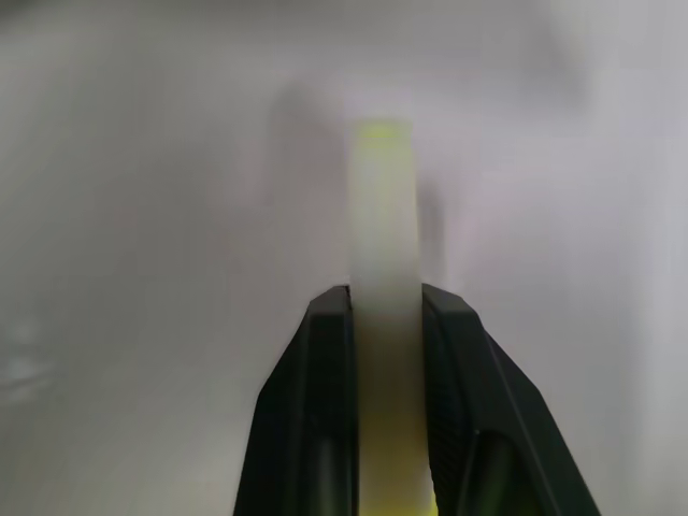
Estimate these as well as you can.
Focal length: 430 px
### What distance separates the cream yellow-capped highlighter at x=383, y=237 from the camera, in millimeters? Number only.
83

### From where this photo was taken, how far away is point x=526, y=397, in millimeters? Number only.
62

### How far back from the lens is point x=360, y=309, in millimeters? Number only.
79

### Tell me the distance from the viewpoint to point x=429, y=471. (in millimeters) Number only.
72

### How far into the scene is point x=418, y=268, counting from the camera, in millimeters? Number only.
83

